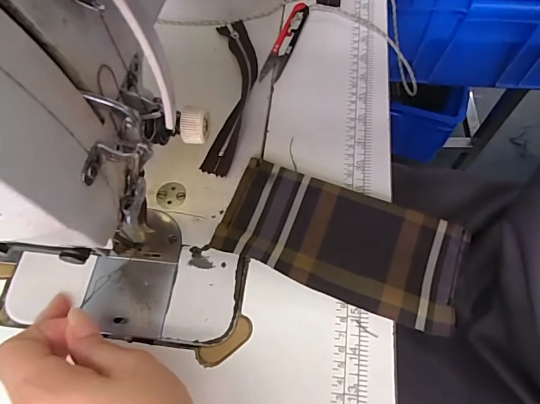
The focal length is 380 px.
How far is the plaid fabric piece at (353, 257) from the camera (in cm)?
30.0
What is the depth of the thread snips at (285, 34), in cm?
39.9
